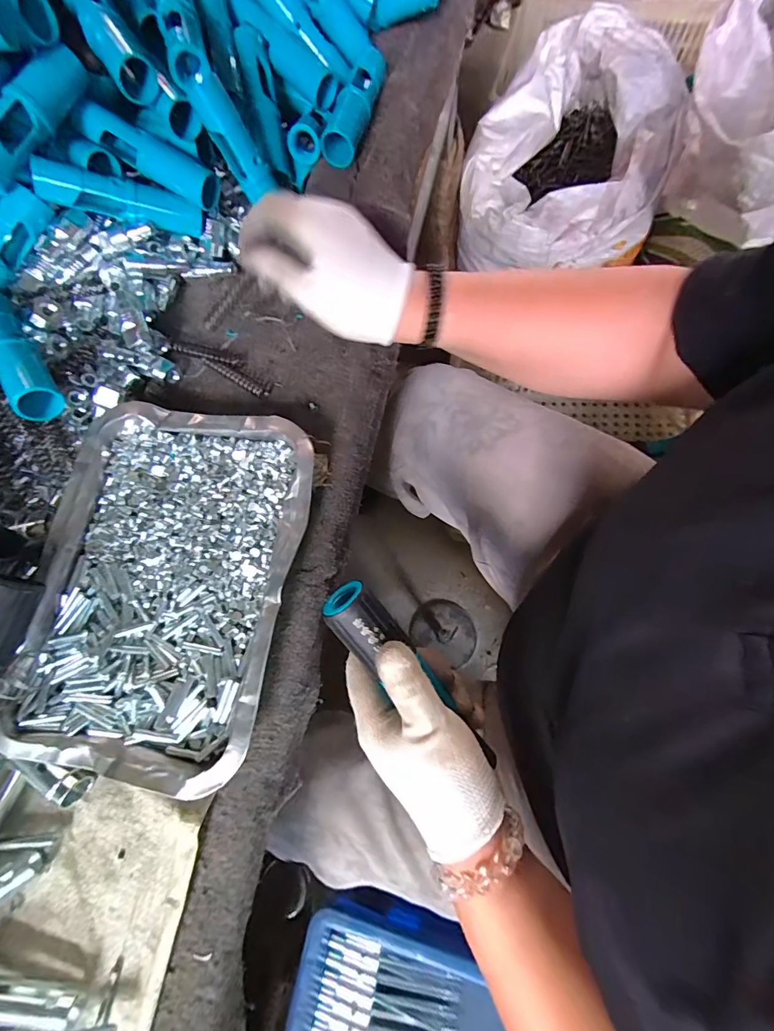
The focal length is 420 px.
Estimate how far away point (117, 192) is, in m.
0.345
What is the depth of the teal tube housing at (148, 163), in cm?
35.9
